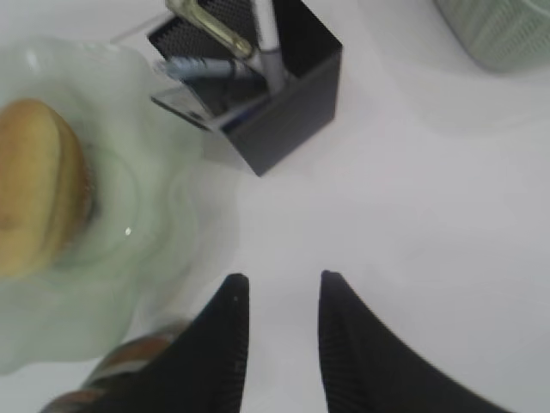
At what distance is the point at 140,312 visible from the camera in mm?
299

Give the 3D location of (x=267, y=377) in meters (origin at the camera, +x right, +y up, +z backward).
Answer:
(-0.005, -0.123, -0.283)

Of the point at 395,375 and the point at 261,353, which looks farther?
the point at 261,353

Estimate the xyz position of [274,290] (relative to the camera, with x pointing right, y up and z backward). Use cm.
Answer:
(0.0, -6.7, -29.2)

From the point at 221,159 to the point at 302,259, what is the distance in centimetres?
9.4

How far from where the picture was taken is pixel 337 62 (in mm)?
213

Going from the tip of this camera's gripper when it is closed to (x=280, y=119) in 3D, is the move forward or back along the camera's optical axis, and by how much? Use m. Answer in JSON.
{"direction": "forward", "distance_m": 0.109}

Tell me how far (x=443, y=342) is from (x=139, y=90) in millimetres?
258

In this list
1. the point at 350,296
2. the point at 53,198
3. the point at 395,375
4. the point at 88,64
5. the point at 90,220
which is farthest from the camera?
the point at 90,220

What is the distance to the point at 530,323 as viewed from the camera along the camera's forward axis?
0.273 meters

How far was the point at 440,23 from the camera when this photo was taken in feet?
1.026

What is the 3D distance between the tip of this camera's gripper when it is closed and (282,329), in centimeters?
17.8

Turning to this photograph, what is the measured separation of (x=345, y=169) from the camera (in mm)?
302

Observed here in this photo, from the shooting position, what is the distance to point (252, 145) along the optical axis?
9.29 inches

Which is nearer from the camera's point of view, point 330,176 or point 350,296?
point 350,296

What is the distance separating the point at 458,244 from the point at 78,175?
259 mm

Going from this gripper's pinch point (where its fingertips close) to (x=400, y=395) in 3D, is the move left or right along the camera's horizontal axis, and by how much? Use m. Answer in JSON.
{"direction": "right", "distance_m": 0.017}

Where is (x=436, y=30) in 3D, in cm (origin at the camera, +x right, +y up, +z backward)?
(11.8, 11.9, -31.2)

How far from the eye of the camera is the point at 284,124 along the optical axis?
24.0 centimetres

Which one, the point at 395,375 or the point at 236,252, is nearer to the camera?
the point at 395,375

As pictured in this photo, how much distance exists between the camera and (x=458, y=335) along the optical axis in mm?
276

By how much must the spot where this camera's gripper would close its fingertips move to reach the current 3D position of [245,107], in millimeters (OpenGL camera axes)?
(-17, 73, -85)

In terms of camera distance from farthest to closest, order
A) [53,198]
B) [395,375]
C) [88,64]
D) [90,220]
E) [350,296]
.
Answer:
[90,220] > [88,64] > [53,198] > [350,296] > [395,375]

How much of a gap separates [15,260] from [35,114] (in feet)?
0.298

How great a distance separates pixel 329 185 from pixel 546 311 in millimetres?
160

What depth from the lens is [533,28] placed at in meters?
0.228

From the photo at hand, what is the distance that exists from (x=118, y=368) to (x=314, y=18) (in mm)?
187
